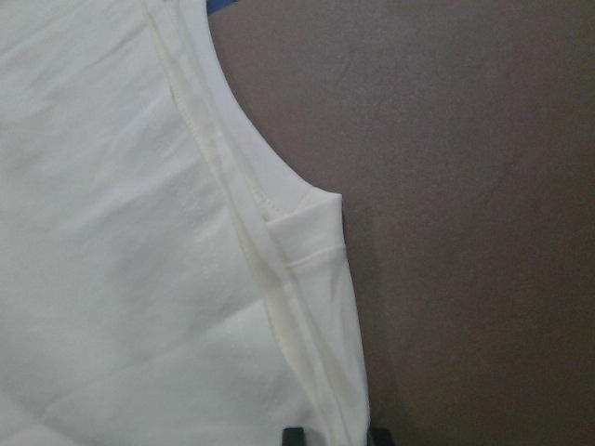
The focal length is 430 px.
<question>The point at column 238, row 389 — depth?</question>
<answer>0.167 metres</answer>
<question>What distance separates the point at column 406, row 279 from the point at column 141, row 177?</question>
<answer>0.132 metres</answer>
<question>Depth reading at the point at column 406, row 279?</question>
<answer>0.171 metres</answer>
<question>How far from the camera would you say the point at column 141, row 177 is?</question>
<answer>0.208 metres</answer>
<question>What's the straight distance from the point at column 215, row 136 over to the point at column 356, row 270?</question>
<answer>0.094 metres</answer>
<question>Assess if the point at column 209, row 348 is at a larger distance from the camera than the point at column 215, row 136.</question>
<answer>No</answer>
